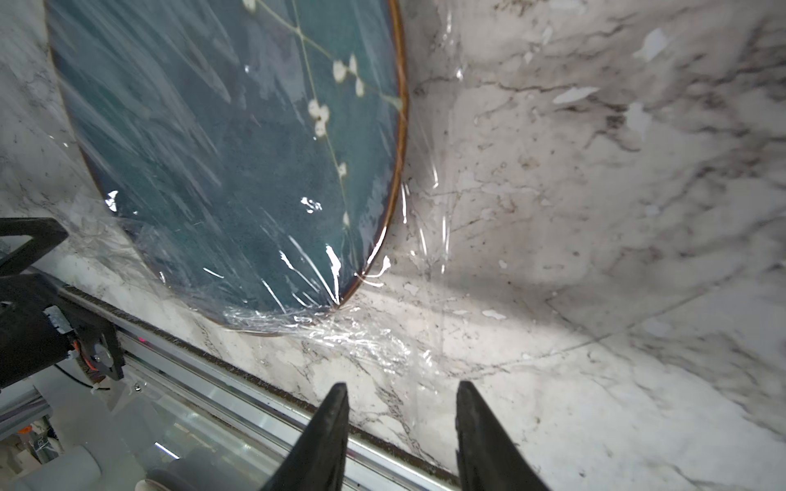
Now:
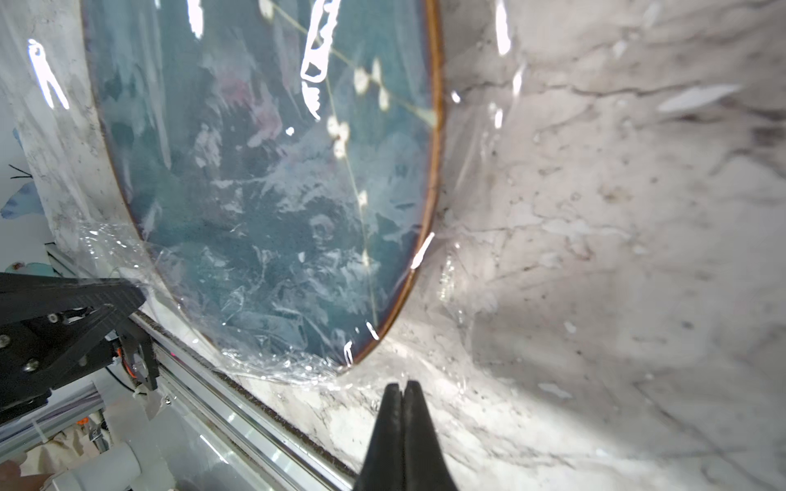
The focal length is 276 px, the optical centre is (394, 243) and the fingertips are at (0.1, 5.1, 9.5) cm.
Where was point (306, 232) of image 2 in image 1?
[293, 202]
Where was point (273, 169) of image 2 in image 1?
[258, 144]
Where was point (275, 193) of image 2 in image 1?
[262, 166]
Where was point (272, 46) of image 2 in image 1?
[257, 36]
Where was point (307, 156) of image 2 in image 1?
[290, 134]
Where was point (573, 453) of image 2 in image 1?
[508, 361]
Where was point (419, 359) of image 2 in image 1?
[391, 307]
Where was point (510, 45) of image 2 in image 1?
[455, 49]
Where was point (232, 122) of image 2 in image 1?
[217, 102]
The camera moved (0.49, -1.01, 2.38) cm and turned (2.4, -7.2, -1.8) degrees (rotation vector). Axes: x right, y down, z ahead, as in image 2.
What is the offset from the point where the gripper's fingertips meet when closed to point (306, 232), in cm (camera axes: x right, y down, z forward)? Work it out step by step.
In image 1: (293, 202)
Lens distortion: small
Corrected for the turn = (293, 202) rotated by (-2.4, 7.2, 1.8) degrees = (332, 213)
Disparity in x = 332 − 306 = 26 px
Pixels from centre = 332 − 394 = -62 px
Depth = (focal length × move right − pixels from centre × move ahead) / disparity = (276 × 0.49 − (-62) × 2.38) / 26 = (135.24 − (-147.56)) / 26 = 282.8 / 26 = 10.9 cm
Right of the camera = (x − centre x) × depth / focal length = (306 − 394) × 10.9 / 276 = -3.5 cm
Down from the camera = (y − centre y) × depth / focal length = (232 − 243) × 10.9 / 276 = -0.4 cm
Offset = (right, down, depth) − fingertips = (-3.5, -0.4, 10.9) − (0.1, 5.1, 9.5) = (-3.6, -5.5, 1.4) cm
Is that point where the fingertips would close? no
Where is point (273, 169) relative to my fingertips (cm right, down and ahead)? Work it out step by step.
In image 1: (258, 144)
Lens distortion: small
Corrected for the turn = (258, 144) rotated by (-2.4, 7.2, 1.8) degrees = (303, 158)
Disparity in x = 303 − 273 = 30 px
Pixels from centre = 303 − 394 = -91 px
Depth = (focal length × move right − pixels from centre × move ahead) / disparity = (276 × 0.49 − (-91) × 2.38) / 30 = (135.24 − (-216.58)) / 30 = 351.82 / 30 = 11.7 cm
Right of the camera = (x − centre x) × depth / focal length = (273 − 394) × 11.7 / 276 = -5.1 cm
Down from the camera = (y − centre y) × depth / focal length = (169 − 243) × 11.7 / 276 = -3.1 cm
Offset = (right, down, depth) − fingertips = (-5.1, -3.1, 11.7) − (0.1, 5.1, 9.5) = (-5.2, -8.2, 2.2) cm
Is that point where the fingertips would close? no
